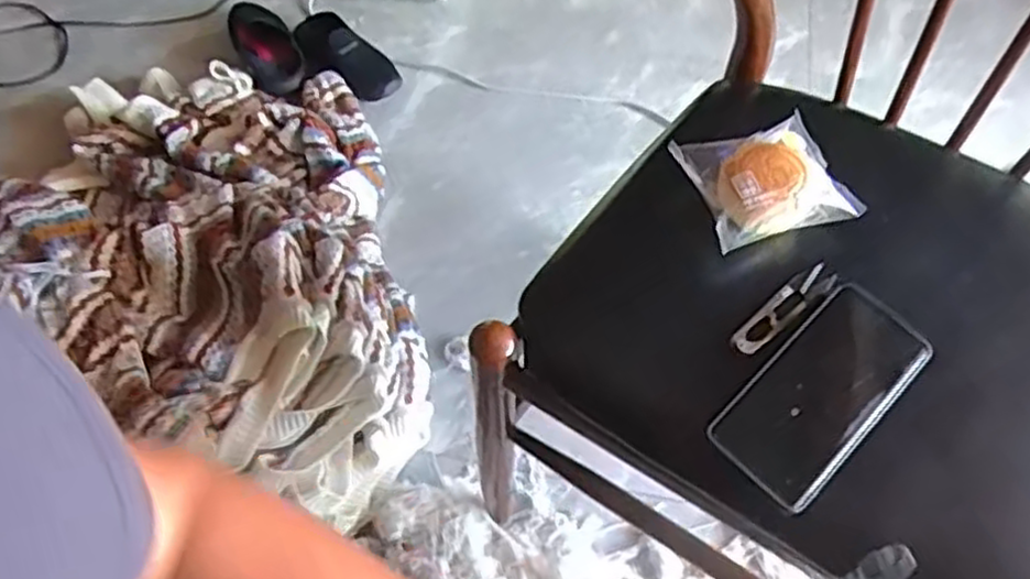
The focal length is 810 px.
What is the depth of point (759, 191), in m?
0.59
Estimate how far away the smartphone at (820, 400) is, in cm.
54.5
